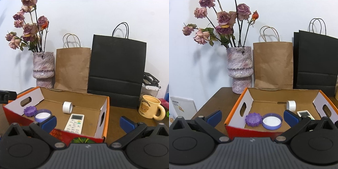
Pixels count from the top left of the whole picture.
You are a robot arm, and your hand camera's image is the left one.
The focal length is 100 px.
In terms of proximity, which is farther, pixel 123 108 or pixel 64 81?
pixel 64 81

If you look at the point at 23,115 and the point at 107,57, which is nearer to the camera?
the point at 23,115

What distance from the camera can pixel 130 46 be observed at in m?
0.375

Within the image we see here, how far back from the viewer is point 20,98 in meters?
0.315

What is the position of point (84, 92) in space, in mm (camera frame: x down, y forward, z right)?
(41, 503, 0)

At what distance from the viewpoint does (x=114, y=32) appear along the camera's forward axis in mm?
452

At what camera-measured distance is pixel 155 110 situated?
31.9cm

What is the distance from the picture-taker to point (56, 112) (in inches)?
14.32

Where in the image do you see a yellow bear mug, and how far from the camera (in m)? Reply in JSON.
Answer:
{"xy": [150, 108], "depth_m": 0.326}

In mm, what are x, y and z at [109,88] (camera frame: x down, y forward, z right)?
(17, 437, 114)

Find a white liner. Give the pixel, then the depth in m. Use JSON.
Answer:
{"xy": [42, 115], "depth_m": 0.313}

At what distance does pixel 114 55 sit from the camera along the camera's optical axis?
0.404 meters

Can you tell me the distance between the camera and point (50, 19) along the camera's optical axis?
0.523m

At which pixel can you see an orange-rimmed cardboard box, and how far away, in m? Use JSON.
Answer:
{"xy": [107, 112], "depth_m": 0.254}

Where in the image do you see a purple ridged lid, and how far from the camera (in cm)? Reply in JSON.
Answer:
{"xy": [30, 111], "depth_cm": 30.8}

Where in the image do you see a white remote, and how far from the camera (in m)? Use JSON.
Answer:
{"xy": [76, 123], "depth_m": 0.278}

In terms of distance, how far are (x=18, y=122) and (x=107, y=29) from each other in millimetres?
586

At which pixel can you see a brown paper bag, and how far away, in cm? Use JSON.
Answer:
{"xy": [72, 70], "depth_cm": 50.2}

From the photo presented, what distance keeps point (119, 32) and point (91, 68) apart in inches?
11.04

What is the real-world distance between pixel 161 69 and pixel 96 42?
42.9 cm

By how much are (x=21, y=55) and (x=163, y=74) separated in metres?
1.033

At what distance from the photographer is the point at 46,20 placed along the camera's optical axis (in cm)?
35.2

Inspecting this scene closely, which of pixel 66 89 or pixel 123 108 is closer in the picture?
pixel 123 108
